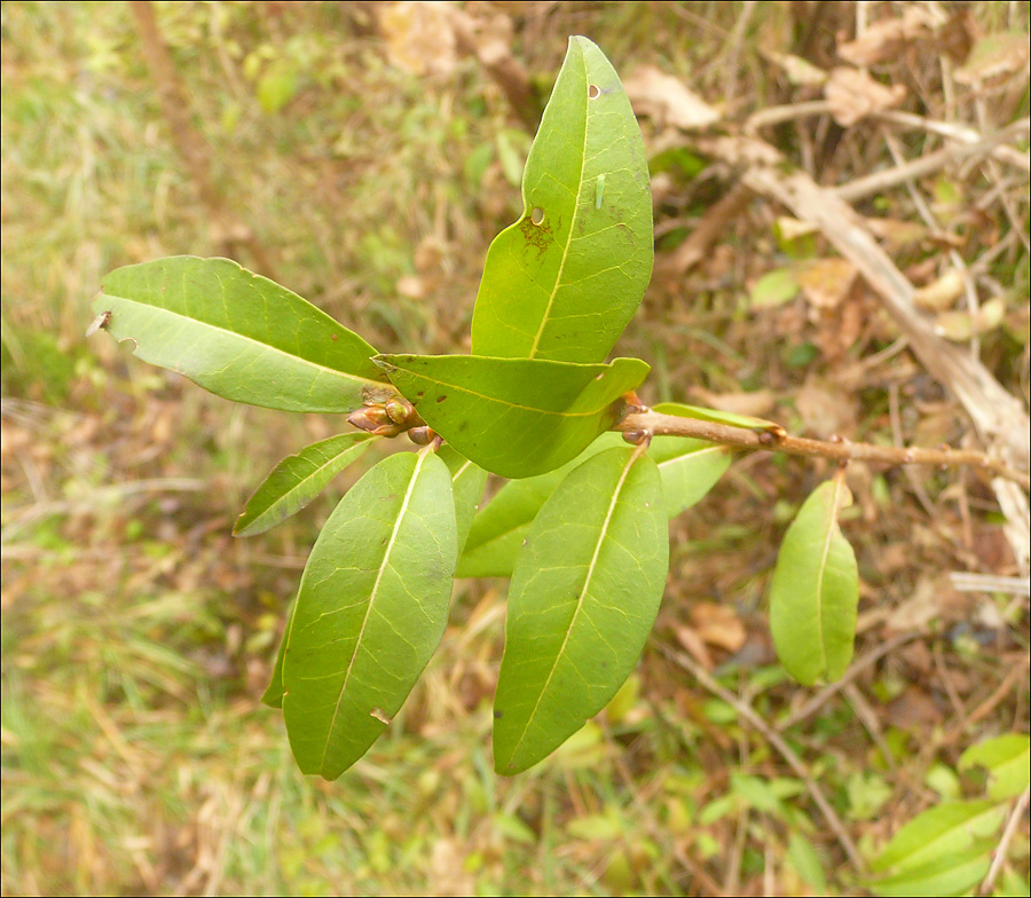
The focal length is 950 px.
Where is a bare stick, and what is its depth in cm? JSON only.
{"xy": [776, 745], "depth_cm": 39.6}
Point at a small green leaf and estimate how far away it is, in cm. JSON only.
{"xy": [579, 605], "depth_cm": 17.0}
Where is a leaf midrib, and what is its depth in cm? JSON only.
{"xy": [371, 599], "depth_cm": 16.0}
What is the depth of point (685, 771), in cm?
41.9
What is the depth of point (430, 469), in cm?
16.6
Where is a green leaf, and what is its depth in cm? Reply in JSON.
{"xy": [573, 226], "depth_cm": 16.6}
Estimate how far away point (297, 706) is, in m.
0.160
